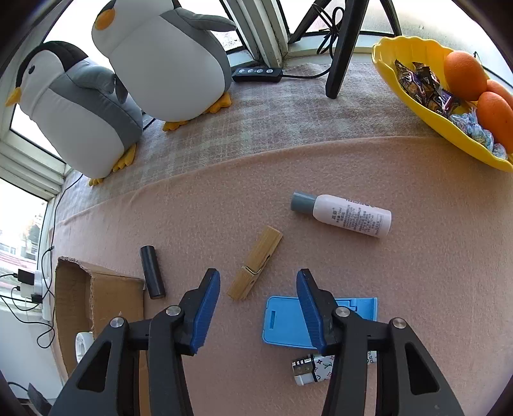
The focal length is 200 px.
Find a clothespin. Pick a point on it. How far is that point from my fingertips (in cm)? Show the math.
Where the fingertips would meet: pixel (259, 276), depth ≈ 12.9 cm
Clothespin: pixel (256, 263), depth ≈ 13.7 cm
Forward = object depth − fingertip depth = 13.7 − 12.9 = 0.8 cm
Right of the fingertips ≈ -0.2 cm
Down from the fingertips ≈ -0.8 cm
Total distance = √(forward² + right² + down²) = √(0.8² + (-0.2)² + (-0.8)²) = 1.1 cm
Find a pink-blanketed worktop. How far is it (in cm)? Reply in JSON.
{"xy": [417, 256], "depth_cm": 11.1}
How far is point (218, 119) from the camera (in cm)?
21.2
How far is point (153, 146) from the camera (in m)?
0.242
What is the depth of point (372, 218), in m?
0.113
